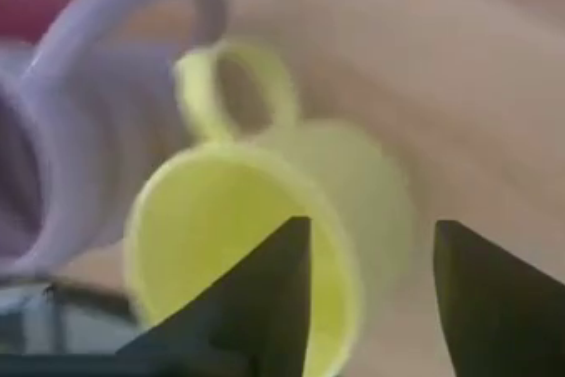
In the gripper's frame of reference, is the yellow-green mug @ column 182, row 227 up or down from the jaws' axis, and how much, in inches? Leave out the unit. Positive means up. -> -1.6
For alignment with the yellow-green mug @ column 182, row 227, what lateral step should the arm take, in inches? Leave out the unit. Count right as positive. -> -2.5
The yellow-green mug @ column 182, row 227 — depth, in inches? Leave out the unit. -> 7.8
